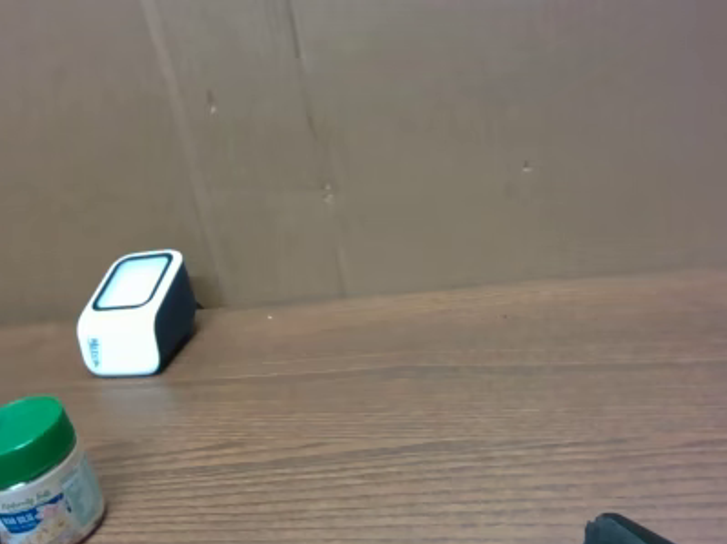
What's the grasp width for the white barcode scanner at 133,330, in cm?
12.0cm
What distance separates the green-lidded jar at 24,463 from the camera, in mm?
344mm
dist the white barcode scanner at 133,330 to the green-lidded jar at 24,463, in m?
0.229m
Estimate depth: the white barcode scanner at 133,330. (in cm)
56.1cm
